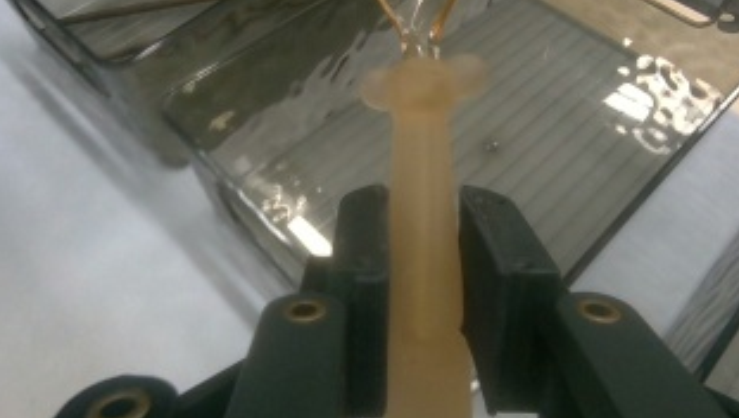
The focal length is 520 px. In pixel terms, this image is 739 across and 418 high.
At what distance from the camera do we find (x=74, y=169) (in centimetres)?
27.3

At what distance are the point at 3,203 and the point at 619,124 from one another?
32.8 centimetres

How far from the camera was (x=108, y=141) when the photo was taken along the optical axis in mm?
282

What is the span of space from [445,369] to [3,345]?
224mm

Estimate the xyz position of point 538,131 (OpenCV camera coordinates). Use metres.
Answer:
(0.093, -0.042, 0.280)

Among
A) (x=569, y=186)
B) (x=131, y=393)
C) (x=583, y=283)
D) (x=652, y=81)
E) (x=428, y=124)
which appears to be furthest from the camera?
(x=652, y=81)

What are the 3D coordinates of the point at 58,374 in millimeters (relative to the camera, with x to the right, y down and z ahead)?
(-131, 69, 220)

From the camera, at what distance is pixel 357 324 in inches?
2.87

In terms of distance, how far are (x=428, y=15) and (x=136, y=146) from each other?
0.233 meters

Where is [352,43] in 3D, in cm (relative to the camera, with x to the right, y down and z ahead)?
(-0.8, -8.3, 25.6)

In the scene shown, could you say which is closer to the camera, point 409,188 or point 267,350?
point 267,350

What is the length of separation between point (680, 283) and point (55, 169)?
31.6 centimetres

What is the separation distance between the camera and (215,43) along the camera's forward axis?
0.231 meters

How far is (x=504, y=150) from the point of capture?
27.4 centimetres

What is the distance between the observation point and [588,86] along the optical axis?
297mm

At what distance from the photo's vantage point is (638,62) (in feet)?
1.005

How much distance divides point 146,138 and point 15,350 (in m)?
0.110

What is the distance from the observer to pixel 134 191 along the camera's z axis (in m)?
0.266

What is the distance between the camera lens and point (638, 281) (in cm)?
23.7

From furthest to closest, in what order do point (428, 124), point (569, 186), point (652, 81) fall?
point (652, 81) > point (569, 186) > point (428, 124)

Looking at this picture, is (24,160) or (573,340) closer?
(573,340)
